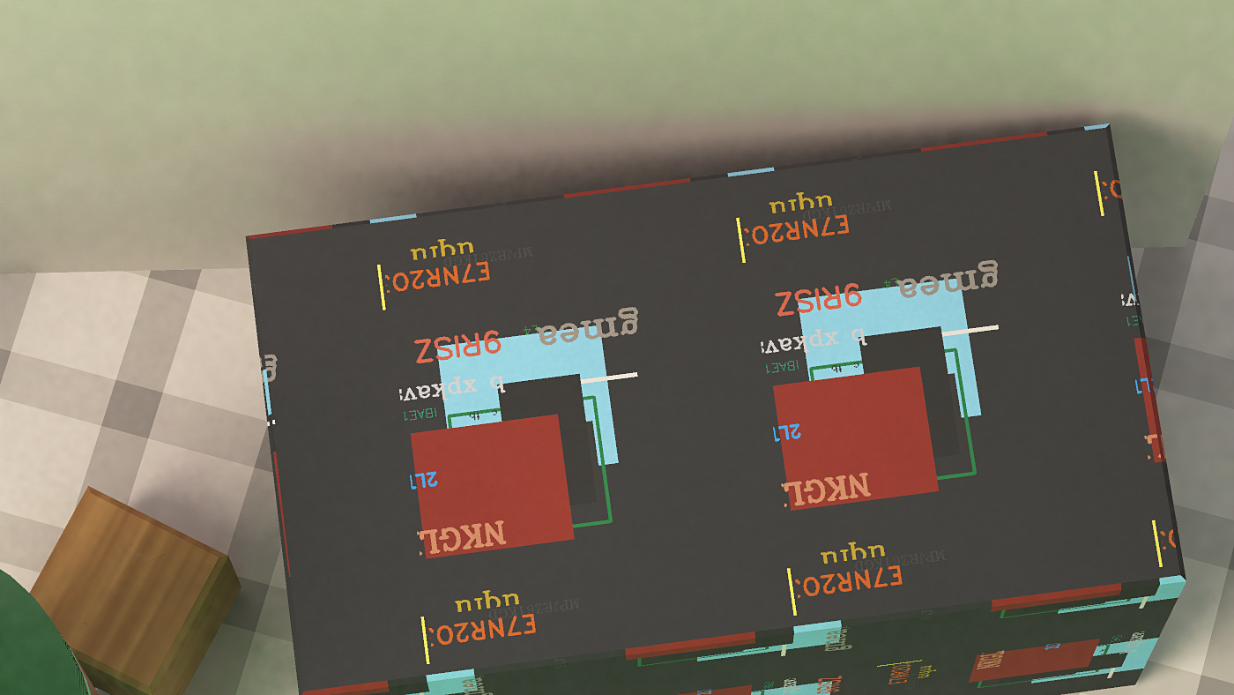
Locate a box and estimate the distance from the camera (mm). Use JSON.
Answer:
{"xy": [726, 435], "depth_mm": 678}

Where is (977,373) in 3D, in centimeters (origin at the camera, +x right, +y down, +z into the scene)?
(5.2, 0.4, 68.0)

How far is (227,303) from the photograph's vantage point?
766 mm

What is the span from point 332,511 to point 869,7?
10.6 cm

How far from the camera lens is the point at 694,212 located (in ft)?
2.254

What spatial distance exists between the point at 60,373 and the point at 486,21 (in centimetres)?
14.1

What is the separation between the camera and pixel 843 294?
2.243ft

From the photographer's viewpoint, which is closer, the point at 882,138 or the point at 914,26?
the point at 914,26

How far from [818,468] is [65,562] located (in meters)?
0.126

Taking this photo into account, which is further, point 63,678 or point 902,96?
point 902,96

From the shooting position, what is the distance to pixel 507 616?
67.2 centimetres

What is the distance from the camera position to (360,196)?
73.0cm

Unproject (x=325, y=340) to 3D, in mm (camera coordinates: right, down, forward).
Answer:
(-42, -1, 683)

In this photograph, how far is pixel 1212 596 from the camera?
0.752m

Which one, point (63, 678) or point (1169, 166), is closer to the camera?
point (63, 678)

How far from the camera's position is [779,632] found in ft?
2.203

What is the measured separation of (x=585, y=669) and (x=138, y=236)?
0.119 metres

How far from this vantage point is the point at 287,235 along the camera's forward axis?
0.687 m
